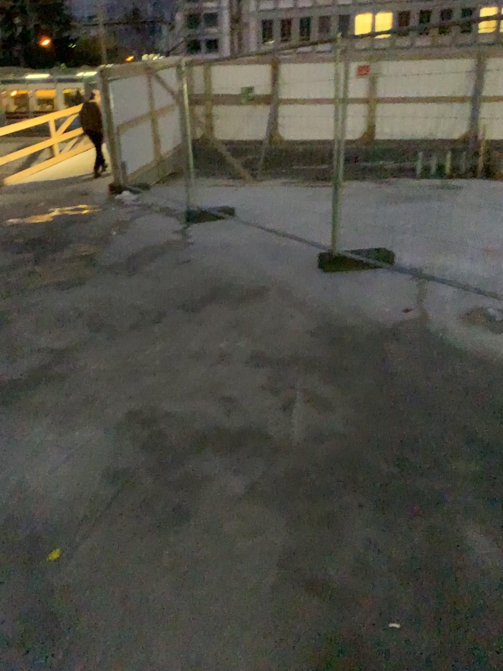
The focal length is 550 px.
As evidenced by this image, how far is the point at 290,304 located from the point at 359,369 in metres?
1.15

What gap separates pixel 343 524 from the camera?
2.09 metres

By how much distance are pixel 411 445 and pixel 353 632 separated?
1051 mm

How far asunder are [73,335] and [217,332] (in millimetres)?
985

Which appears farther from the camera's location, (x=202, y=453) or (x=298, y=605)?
(x=202, y=453)

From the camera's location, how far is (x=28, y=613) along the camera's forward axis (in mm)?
1759

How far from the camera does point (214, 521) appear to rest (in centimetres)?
211

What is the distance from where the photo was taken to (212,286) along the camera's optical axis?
15.4ft

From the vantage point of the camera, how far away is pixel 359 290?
4.49 metres

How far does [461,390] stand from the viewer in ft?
9.85

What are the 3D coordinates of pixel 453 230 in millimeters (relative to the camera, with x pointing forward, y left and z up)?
(4203, -1539, 739)

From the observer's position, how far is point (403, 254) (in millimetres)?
4734

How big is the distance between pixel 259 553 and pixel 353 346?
6.03ft

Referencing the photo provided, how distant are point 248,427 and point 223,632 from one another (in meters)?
1.11

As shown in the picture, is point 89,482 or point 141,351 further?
point 141,351

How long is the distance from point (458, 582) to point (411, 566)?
0.15 m

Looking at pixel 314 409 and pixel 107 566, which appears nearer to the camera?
pixel 107 566

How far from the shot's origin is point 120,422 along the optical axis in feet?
9.07

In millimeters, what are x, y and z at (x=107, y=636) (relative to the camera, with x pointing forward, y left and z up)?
(1663, 429, -927)

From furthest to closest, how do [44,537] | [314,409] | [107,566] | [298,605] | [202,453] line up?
[314,409], [202,453], [44,537], [107,566], [298,605]

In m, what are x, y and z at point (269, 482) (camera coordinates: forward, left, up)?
(2.32, -0.08, -0.64)

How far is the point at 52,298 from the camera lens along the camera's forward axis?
447 cm

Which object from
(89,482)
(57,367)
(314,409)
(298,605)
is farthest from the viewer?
(57,367)
